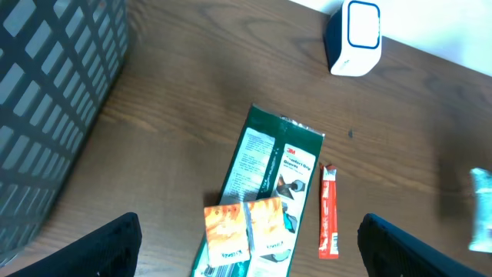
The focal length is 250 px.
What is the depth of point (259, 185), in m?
0.39
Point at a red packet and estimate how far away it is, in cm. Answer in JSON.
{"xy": [328, 231], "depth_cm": 39.9}
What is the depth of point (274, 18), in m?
0.51
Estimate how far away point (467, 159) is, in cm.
53.6
